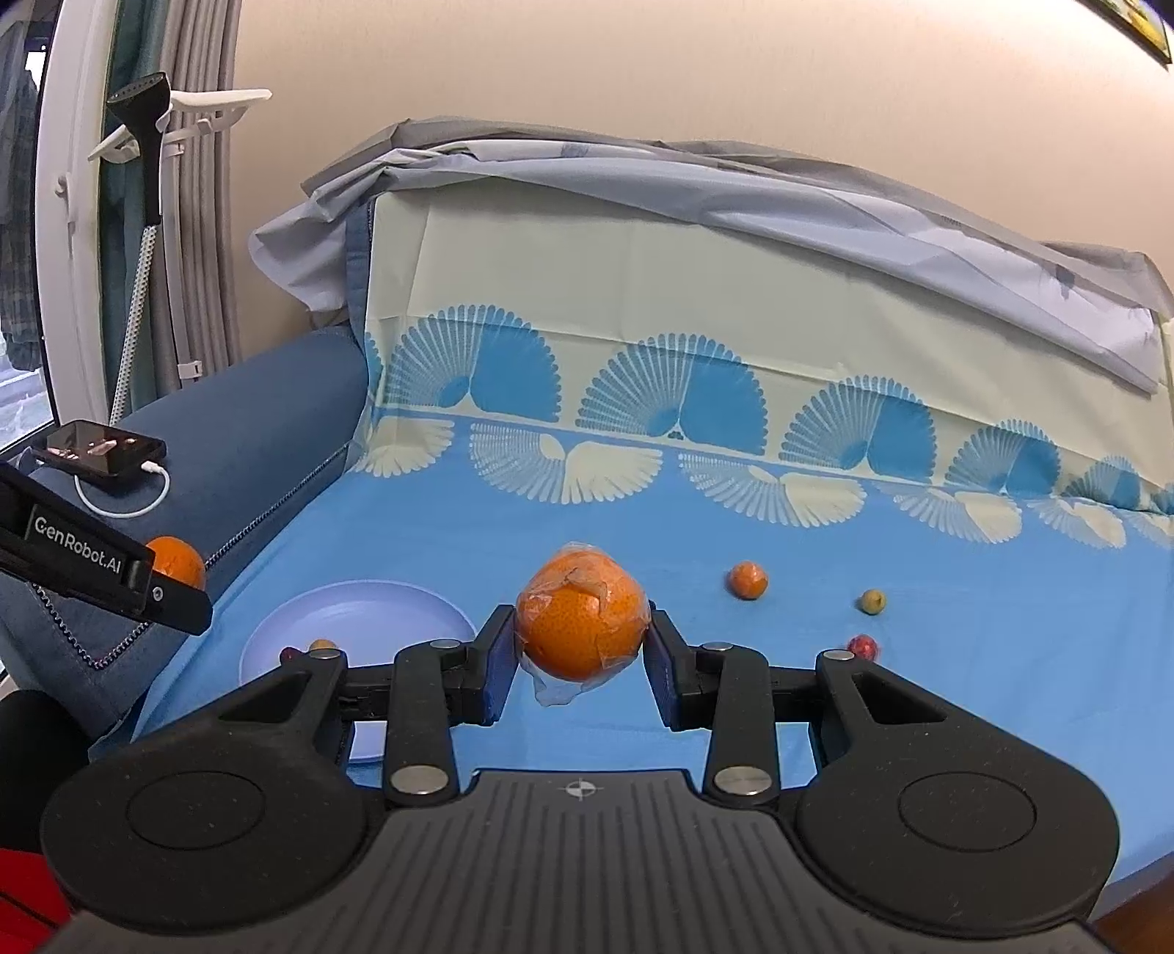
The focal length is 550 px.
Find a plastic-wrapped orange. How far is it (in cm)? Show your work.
Location: (582, 624)
Edges: (535, 665), (627, 573)
Size in pixels = √((627 - 535)² + (665 - 573)²) = 130 px
Actual size ≈ 3.2 cm
Distance from the camera = focal length · actual size / size in pixels = 550 · 3.2 / 130 = 13.5 cm
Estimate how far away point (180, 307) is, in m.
0.748
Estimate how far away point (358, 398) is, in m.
0.745
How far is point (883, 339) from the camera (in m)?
0.716
